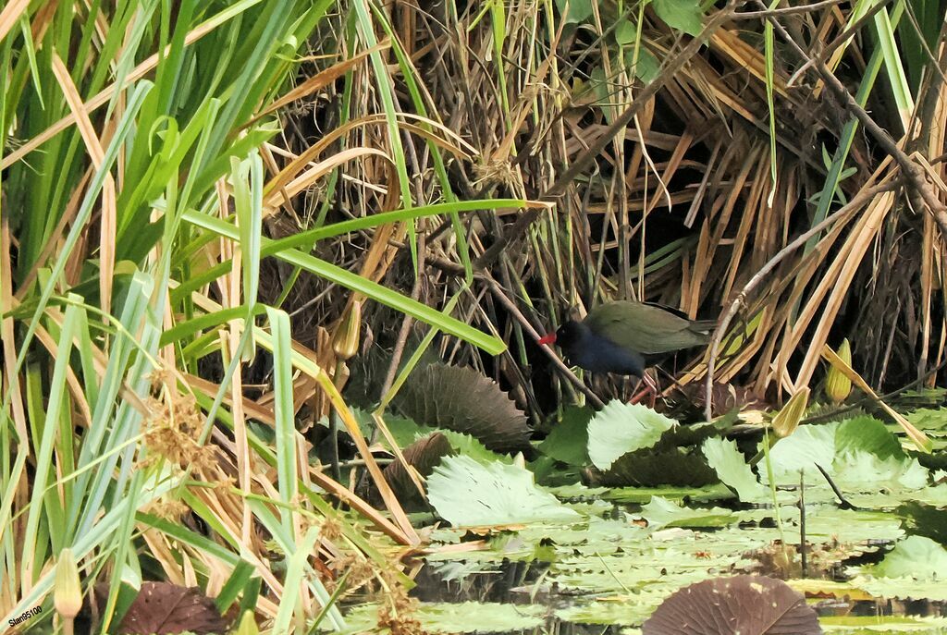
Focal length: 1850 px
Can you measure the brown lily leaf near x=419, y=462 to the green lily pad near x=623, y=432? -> 0.31 m
